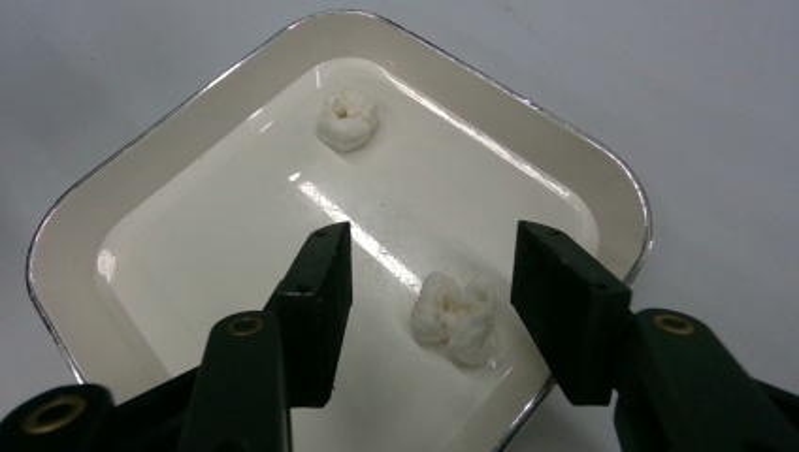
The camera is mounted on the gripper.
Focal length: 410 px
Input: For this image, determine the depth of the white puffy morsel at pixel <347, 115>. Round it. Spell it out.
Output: six inches
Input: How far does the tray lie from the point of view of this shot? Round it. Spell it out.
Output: six inches
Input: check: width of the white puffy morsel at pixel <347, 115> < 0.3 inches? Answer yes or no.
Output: no
